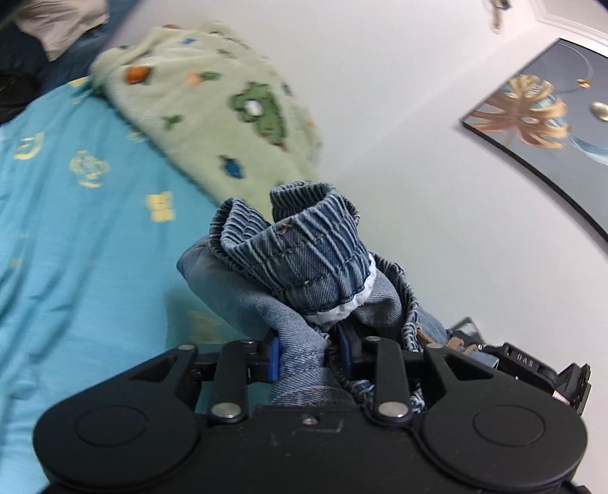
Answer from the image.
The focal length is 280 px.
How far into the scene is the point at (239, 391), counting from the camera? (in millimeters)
68 mm
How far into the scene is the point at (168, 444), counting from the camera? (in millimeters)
44 mm
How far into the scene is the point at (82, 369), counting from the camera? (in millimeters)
163 mm
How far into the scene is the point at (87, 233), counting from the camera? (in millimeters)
234 mm
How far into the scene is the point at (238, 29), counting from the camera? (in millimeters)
759 mm
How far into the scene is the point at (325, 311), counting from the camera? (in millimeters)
132 mm
